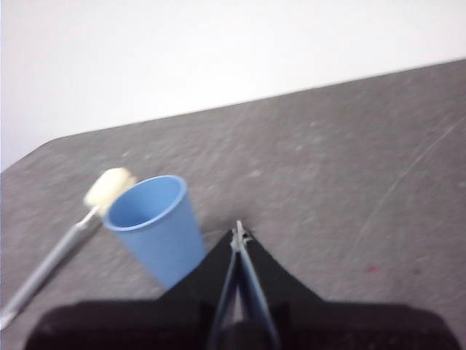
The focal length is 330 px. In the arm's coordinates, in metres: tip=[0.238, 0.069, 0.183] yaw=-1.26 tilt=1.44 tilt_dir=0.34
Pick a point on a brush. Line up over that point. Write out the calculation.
Brush: pixel (70, 236)
Going straight down, the gripper lands: below the image
Offset right in the image ≈ -0.286 m
Offset up in the image ≈ 0.264 m
Image right, in the arm's axes = (cos(yaw), sin(yaw)) = (cos(-1.26), sin(-1.26)) = (0.306, -0.952)
Image up, in the arm's axes = (-sin(yaw), cos(yaw)) = (0.952, 0.306)
Move = offset right × image right + offset up × image up = -0.286 × (0.306, -0.952) + 0.264 × (0.952, 0.306) = (0.164, 0.353) m
New position = tip + move = (0.238, 0.069) + (0.164, 0.353) = (0.402, 0.422) m
Distance to move = √(0.164² + 0.353²) = 0.389 m
Already lined up (within 0.02 m)? 0.389 ≥ 0.02, so no
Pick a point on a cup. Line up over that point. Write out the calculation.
Cup: pixel (157, 224)
Going straight down, the gripper lands: below the image
Offset right in the image ≈ -0.090 m
Offset up in the image ≈ 0.125 m
Image right, in the arm's axes = (cos(yaw), sin(yaw)) = (cos(-1.26), sin(-1.26)) = (0.306, -0.952)
Image up, in the arm's axes = (-sin(yaw), cos(yaw)) = (0.952, 0.306)
Move = offset right × image right + offset up × image up = -0.090 × (0.306, -0.952) + 0.125 × (0.952, 0.306) = (0.091, 0.124) m
New position = tip + move = (0.238, 0.069) + (0.091, 0.124) = (0.329, 0.193) m
Distance to move = √(0.091² + 0.124²) = 0.154 m
Already lined up (within 0.02 m)? 0.154 ≥ 0.02, so no
